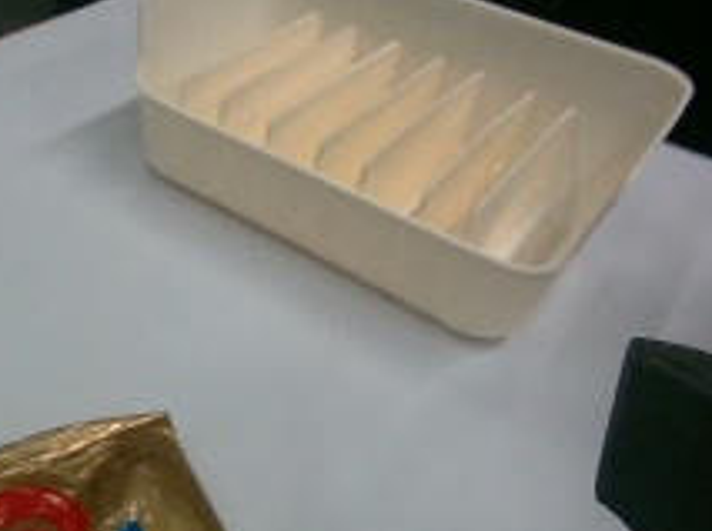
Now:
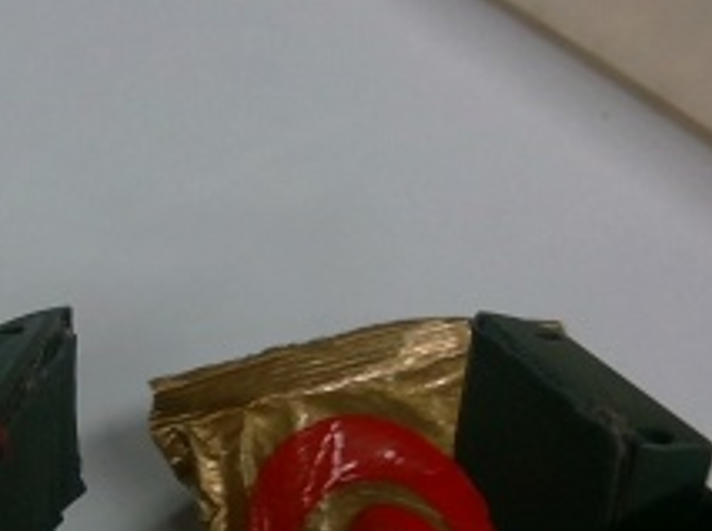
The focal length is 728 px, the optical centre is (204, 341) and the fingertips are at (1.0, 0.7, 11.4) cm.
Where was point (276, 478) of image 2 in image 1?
out of view
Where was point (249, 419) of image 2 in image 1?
out of view
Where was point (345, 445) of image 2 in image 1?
[8, 505]
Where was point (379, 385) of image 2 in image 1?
[38, 467]
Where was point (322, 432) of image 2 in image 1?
out of view
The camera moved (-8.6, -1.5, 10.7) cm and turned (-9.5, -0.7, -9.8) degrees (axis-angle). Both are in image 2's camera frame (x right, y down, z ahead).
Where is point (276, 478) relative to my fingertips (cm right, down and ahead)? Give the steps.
Match in image 1: out of view, so can't triangulate
Estimated depth ≈ 11.6 cm
Right of the camera = (x − centre x) × depth ÷ focal length = (276 − 204) × 11.6 ÷ 728 = 1.1 cm
Down from the camera = (y − centre y) × depth ÷ focal length = (478 − 341) × 11.6 ÷ 728 = 2.2 cm
Offset = (right, down, depth) − fingertips = (1.1, 2.2, 11.6) − (1.0, 0.7, 11.4) = (0.1, 1.5, 0.2) cm
Between the fingers? maybe
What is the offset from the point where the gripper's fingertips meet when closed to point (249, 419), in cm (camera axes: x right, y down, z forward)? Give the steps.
Match in image 1: out of view, so can't triangulate
Estimated depth ≈ 12.0 cm
Right of the camera = (x − centre x) × depth ÷ focal length = (249 − 204) × 12.0 ÷ 728 = 0.7 cm
Down from the camera = (y − centre y) × depth ÷ focal length = (419 − 341) × 12.0 ÷ 728 = 1.3 cm
Offset = (right, down, depth) − fingertips = (0.7, 1.3, 12.0) − (1.0, 0.7, 11.4) = (-0.3, 0.6, 0.6) cm
Between the fingers? yes
